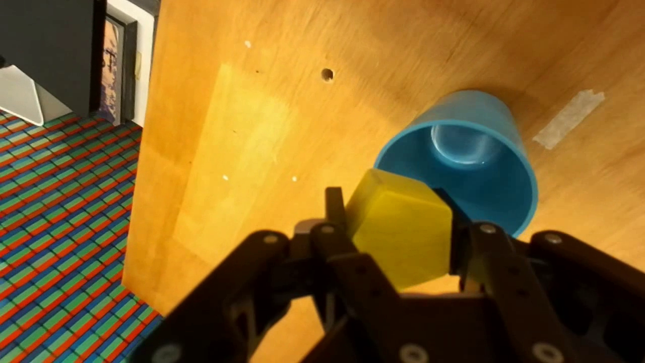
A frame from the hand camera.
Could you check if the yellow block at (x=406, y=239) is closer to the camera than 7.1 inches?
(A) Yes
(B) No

A

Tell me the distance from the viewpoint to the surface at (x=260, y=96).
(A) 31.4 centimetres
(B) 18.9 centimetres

A

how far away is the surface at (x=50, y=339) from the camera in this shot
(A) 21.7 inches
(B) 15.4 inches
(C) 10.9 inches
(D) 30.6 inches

D

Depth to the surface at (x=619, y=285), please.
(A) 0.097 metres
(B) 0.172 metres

A

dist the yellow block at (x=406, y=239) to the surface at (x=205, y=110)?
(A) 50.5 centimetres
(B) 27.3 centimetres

B

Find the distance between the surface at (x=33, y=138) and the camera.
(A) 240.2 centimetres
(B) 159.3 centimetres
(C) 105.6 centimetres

C

